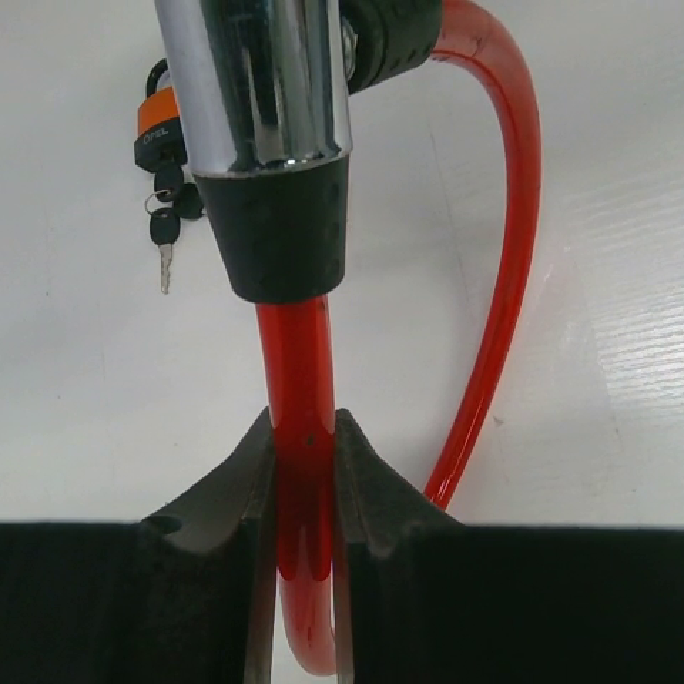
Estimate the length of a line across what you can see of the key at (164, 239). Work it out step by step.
Actual size: about 5.3 cm
Endpoints: (164, 208), (164, 292)
Size in the image = 292 - 208 = 84 px
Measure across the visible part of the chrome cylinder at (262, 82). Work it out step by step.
Actual size: about 2.3 cm
Endpoints: (175, 91), (344, 75)
Size in the image = sqrt((344 - 175)^2 + (91 - 75)^2) = 170 px
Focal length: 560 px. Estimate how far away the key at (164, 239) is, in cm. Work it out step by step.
Depth = focal length * actual size / size in the image = 560 * 5.3 / 84 = 35.3 cm
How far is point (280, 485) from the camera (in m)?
0.111
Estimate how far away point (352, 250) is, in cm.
28.8
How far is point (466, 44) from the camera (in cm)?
12.0
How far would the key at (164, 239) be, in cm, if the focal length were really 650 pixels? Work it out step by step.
Depth = focal length * actual size / size in the image = 650 * 5.3 / 84 = 41.0 cm
